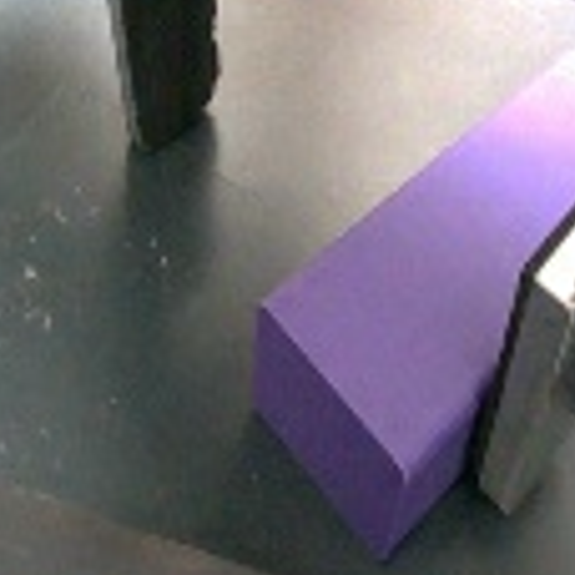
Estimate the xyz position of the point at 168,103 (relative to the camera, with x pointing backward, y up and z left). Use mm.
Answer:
(-167, 28, 25)

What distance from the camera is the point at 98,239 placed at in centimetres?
15.6

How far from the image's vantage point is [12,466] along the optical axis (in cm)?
12.9

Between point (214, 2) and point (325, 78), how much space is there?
2.8cm

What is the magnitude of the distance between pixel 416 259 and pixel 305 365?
0.03m

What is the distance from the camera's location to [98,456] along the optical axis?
0.13 metres

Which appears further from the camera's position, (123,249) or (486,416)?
(123,249)

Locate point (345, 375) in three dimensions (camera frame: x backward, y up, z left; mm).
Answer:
(-117, -10, -9)

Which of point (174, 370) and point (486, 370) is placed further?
point (174, 370)

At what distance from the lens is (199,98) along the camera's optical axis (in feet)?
0.56

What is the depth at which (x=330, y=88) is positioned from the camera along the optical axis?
186 millimetres

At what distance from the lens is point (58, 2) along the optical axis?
196 millimetres

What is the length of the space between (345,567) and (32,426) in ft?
0.18

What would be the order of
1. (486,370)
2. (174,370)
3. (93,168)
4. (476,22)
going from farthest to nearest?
(476,22), (93,168), (174,370), (486,370)

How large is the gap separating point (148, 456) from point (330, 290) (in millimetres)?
37

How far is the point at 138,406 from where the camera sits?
137mm

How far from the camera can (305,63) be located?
0.19 meters

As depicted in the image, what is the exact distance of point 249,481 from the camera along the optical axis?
131mm

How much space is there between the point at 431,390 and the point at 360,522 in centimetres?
2.1

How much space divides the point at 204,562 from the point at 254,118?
91 millimetres

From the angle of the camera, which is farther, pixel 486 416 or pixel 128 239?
pixel 128 239

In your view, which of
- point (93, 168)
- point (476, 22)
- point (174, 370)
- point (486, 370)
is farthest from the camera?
point (476, 22)

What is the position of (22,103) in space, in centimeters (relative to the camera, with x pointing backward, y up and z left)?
(-17.5, 3.0, 5.8)
